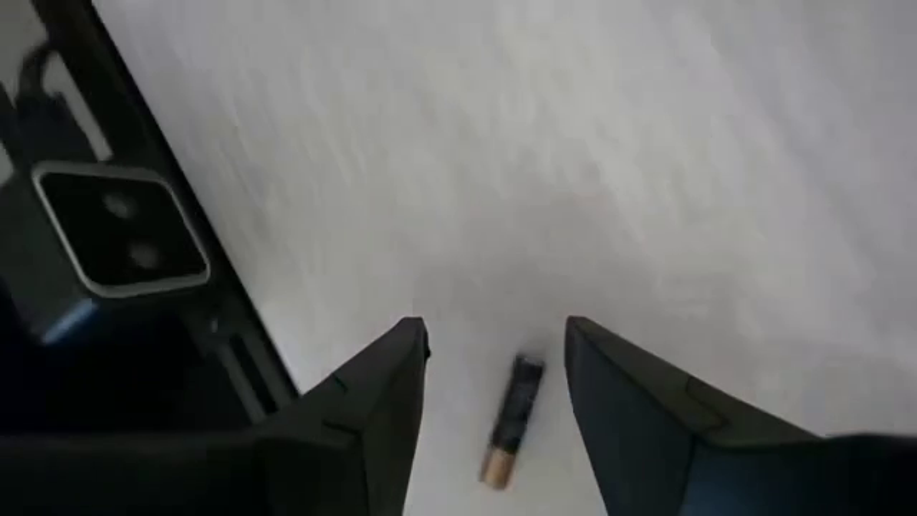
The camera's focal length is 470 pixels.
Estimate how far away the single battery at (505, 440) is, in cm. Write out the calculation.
True size ≈ 4.6 cm
Edge pixels: (491, 488), (531, 358)
Apparent size = √((531 − 491)² + (488 − 358)²) = 136 px
Depth = focal length × true size / apparent size = 470 × 4.6 / 136 = 15.9 cm
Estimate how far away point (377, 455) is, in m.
0.063
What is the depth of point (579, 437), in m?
0.149
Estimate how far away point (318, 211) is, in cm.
16.4
